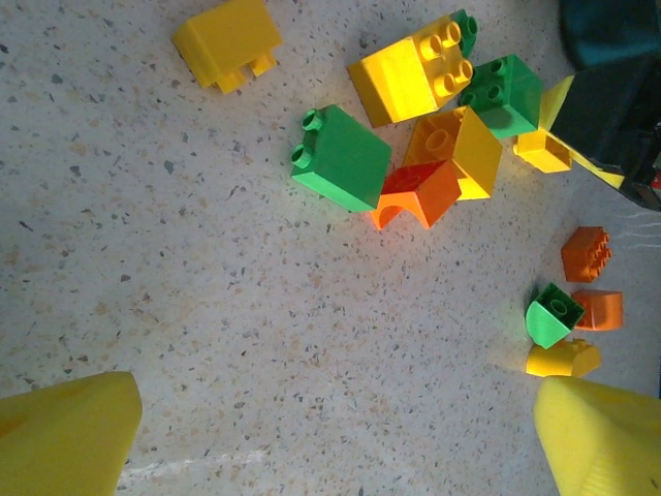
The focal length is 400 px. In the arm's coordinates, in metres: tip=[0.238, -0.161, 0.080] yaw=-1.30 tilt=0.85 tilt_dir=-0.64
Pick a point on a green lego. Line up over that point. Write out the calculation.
Green lego: pixel (341, 160)
Spot straight below the gripper: (208, 341)
Offset right in the image ≈ 0.050 m
Offset up in the image ≈ 0.070 m
Image right, in the arm's axes = (cos(yaw), sin(yaw)) = (cos(-1.30), sin(-1.30)) = (0.267, -0.964)
Image up, in the arm's axes = (-sin(yaw), cos(yaw)) = (0.964, 0.267)
Move = offset right * image right + offset up * image up = 0.050 * (0.267, -0.964) + 0.070 * (0.964, 0.267) = (0.081, -0.030) m
Goal = tip + move = (0.238, -0.161) + (0.081, -0.030) = (0.319, -0.191) m
Length of the move = sqrt(0.081^2 + (-0.030)^2) = 0.086 m
Lined up before the move (within 0.02 m)? 0.086 >= 0.02, so no
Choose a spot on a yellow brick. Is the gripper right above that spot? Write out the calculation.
Yellow brick: pixel (234, 35)
Spot straight below the gripper: (208, 341)
Offset right in the image ≈ 0.002 m
Offset up in the image ≈ 0.106 m
Image right, in the arm's axes = (cos(yaw), sin(yaw)) = (cos(-1.30), sin(-1.30)) = (0.267, -0.964)
Image up, in the arm's axes = (-sin(yaw), cos(yaw)) = (0.964, 0.267)
Move = offset right * image right + offset up * image up = 0.002 * (0.267, -0.964) + 0.106 * (0.964, 0.267) = (0.103, 0.026) m
Goal = tip + move = (0.238, -0.161) + (0.103, 0.026) = (0.341, -0.135) m
Length of the move = sqrt(0.103^2 + 0.026^2) = 0.106 m
Lined up (within 0.02 m)? 0.106 >= 0.02, so no
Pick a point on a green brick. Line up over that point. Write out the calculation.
Green brick: pixel (554, 314)
Spot straight below the gripper: (208, 341)
Offset right in the image ≈ 0.253 m
Offset up in the image ≈ -0.014 m, after correcting for the viewing angle (in raw pixels, the point is above the landing spot)
Image right, in the arm's axes = (cos(yaw), sin(yaw)) = (cos(-1.30), sin(-1.30)) = (0.267, -0.964)
Image up, in the arm's axes = (-sin(yaw), cos(yaw)) = (0.964, 0.267)
Move = offset right * image right + offset up * image up = 0.253 * (0.267, -0.964) + (-0.014) * (0.964, 0.267) = (0.054, -0.248) m
Goal = tip + move = (0.238, -0.161) + (0.054, -0.248) = (0.292, -0.409) m
Length of the move = sqrt(0.054^2 + (-0.248)^2) = 0.254 m
Lined up before the move (within 0.02 m)? 0.254 >= 0.02, so no
